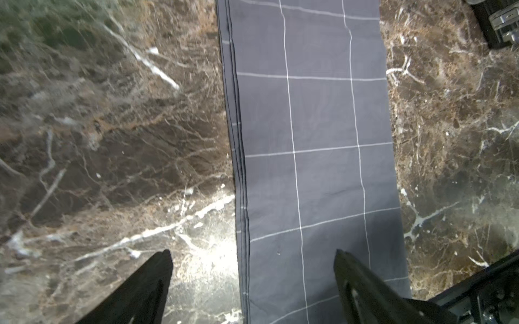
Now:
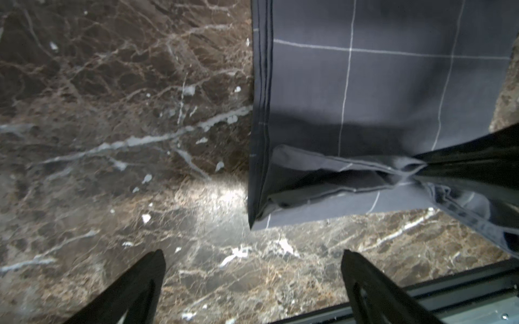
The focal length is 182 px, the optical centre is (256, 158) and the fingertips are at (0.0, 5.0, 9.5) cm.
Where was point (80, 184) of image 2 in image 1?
[102, 274]
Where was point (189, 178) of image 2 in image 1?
[189, 255]
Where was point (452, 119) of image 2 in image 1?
[370, 184]
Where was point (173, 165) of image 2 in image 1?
[177, 247]
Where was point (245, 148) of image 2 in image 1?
[230, 226]
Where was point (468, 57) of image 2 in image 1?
[367, 145]
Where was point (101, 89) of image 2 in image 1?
[127, 199]
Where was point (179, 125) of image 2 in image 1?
[181, 216]
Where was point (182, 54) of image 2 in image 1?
[184, 169]
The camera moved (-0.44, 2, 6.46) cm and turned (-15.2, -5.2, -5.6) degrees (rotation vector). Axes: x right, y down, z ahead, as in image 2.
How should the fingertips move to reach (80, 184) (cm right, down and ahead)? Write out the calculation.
Same point in image 1: (102, 274)
Lens distortion: small
With the camera's turn undone = (102, 274) rotated by (15.2, 5.2, 5.6) degrees = (136, 198)
Parallax in x = 136 - 80 = 56 px
Pixels from centre = 136 - 256 = -120 px
Depth = (focal length * move right - pixels from centre * move ahead) / parallax = (182 * (-0.44) - (-120) * 6.46) / 56 = (-80.08 - (-775.2)) / 56 = 695.12 / 56 = 12.4 cm
Right of the camera = (x - centre x) * depth / focal length = (80 - 256) * 12.4 / 182 = -12.0 cm
Down from the camera = (y - centre y) * depth / focal length = (184 - 158) * 12.4 / 182 = 1.8 cm
Offset = (right, down, depth) - fingertips = (-12.0, 1.8, 12.4) - (0.0, 5.0, 9.5) = (-12.0, -3.2, 2.9) cm
Would closing now pinch that exact spot? no
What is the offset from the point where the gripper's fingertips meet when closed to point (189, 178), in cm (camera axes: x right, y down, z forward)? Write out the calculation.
Same point in image 1: (189, 255)
Lens distortion: small
With the camera's turn undone = (189, 255) rotated by (15.2, 5.2, 5.6) degrees = (207, 193)
Parallax in x = 207 - 189 = 18 px
Pixels from centre = 207 - 256 = -49 px
Depth = (focal length * move right - pixels from centre * move ahead) / parallax = (182 * (-0.44) - (-49) * 6.46) / 18 = (-80.08 - (-316.54)) / 18 = 236.46 / 18 = 13.1 cm
Right of the camera: about -4.8 cm
Down from the camera: about 1.3 cm
Offset = (right, down, depth) - fingertips = (-4.8, 1.3, 13.1) - (0.0, 5.0, 9.5) = (-4.8, -3.7, 3.6) cm
Would closing now pinch that exact spot? no
